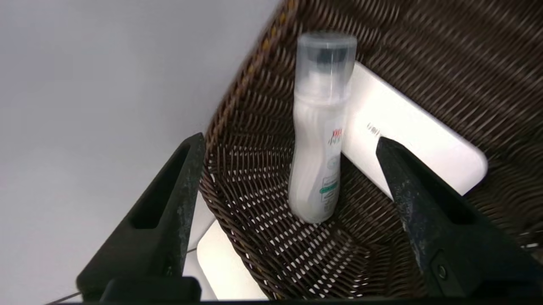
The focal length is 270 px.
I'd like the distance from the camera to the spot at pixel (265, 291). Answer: 205 millimetres.
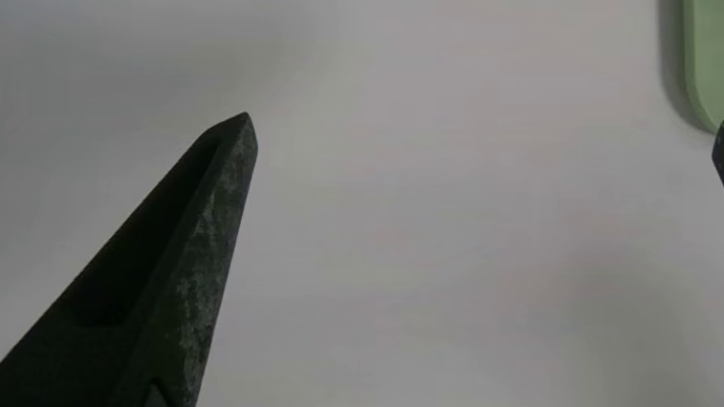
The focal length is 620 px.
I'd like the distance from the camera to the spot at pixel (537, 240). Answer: 268 millimetres.
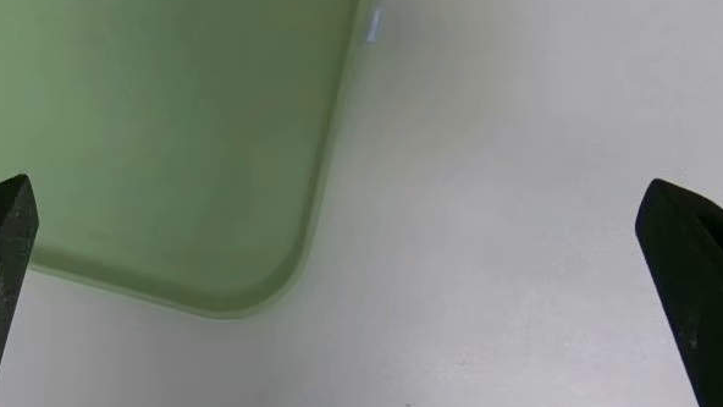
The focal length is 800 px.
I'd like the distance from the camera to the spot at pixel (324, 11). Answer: 293 millimetres.
